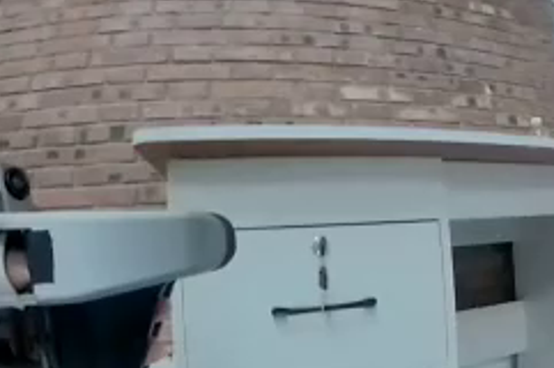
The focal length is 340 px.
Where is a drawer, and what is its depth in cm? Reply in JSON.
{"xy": [242, 343], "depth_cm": 35.4}
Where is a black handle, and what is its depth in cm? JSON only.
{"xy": [368, 302], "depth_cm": 37.4}
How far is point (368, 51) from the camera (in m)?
1.042
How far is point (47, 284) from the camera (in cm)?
10.2
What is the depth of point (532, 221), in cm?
87.7
